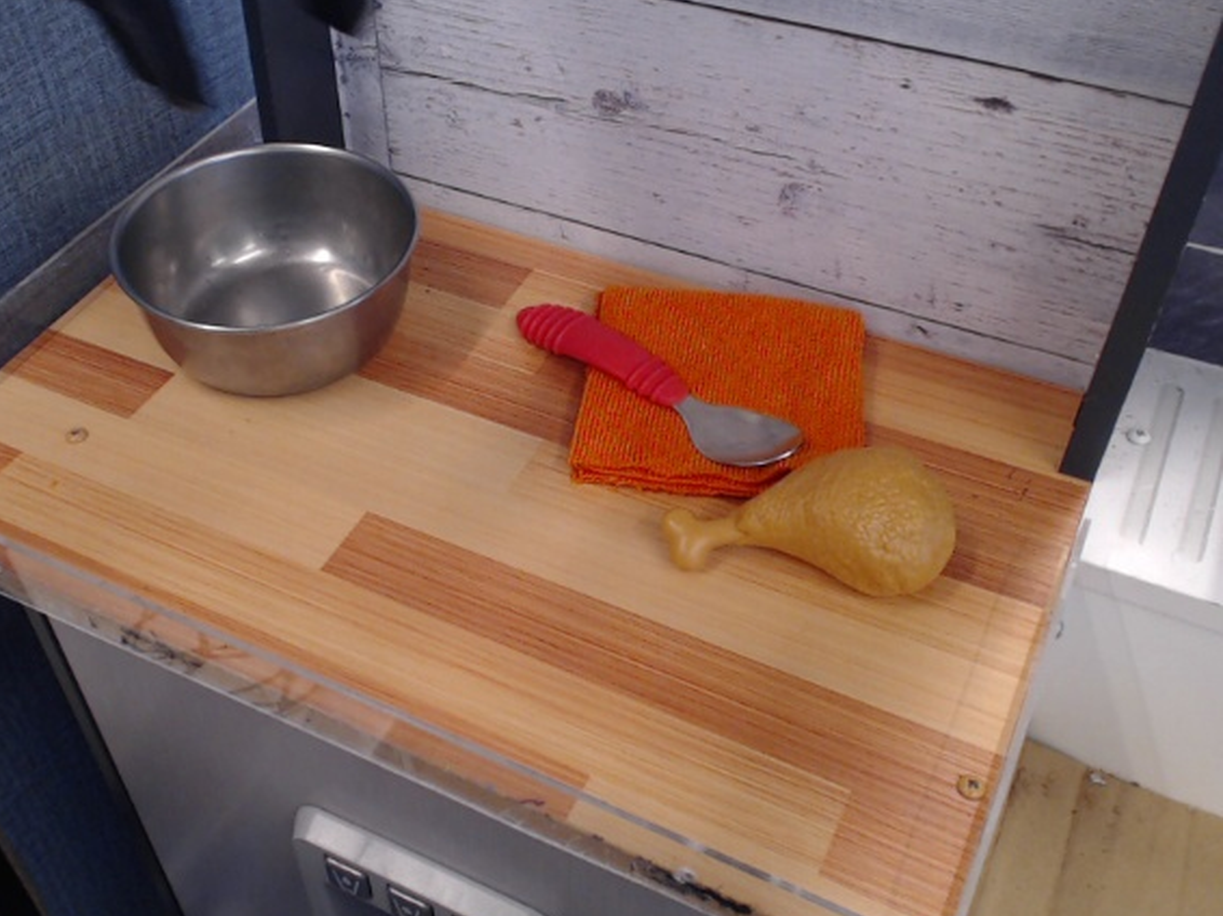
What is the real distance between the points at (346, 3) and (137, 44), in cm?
7.2
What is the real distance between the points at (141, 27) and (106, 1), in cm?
1.0
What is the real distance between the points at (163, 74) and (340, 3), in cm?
6.8
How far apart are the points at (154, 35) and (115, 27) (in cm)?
2.4
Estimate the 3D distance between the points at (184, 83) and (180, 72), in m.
0.003
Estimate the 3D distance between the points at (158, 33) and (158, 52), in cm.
0.5
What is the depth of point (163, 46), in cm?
34.5
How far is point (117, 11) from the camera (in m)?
0.334
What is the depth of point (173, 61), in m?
0.349
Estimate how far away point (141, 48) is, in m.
0.343
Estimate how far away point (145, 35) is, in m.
0.340
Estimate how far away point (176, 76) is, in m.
0.352
